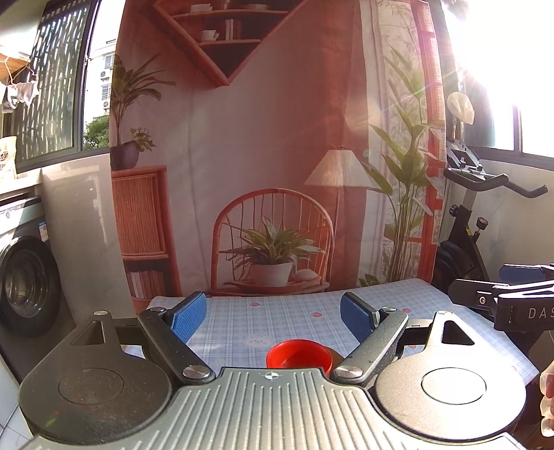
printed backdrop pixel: (x=277, y=155)
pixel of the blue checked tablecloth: (x=294, y=311)
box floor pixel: no box floor in this image
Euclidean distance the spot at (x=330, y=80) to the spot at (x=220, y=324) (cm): 74.5
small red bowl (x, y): (x=298, y=353)
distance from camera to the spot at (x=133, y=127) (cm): 62.9
